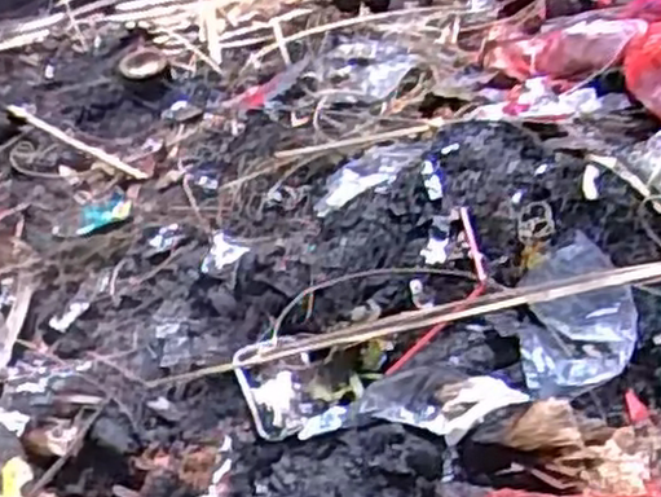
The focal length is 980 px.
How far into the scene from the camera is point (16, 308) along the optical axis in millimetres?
1178

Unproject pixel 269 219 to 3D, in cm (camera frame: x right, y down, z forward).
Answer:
(-7.7, -3.7, 123.0)

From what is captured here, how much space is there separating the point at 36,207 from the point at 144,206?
7.77 inches

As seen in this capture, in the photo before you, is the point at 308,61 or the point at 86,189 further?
the point at 308,61

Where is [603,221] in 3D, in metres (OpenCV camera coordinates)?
(0.279, -0.027, 1.009)

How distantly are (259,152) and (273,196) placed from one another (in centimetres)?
11.5

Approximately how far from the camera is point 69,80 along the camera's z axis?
1.851 m

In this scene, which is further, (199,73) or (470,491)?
(199,73)

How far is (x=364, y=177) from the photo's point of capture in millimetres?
1217

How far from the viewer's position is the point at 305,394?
1.009 meters

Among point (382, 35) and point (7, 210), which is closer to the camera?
point (7, 210)

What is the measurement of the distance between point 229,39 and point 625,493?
1.319m

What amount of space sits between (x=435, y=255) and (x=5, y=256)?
24.01 inches

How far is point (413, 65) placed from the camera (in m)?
1.532

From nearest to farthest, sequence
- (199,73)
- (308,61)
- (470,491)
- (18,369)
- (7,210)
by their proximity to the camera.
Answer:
(470,491), (18,369), (7,210), (308,61), (199,73)

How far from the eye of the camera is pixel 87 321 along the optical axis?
1.187m

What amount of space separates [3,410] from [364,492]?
45.3 cm

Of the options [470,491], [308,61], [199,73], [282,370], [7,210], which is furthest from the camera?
[199,73]

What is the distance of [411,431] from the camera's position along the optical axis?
936 mm

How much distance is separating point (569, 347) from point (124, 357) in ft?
1.657

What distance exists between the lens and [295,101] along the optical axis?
1469 mm

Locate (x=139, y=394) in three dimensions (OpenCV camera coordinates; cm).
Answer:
(-21.2, 16.1, 107.6)

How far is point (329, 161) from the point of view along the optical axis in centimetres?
127.0
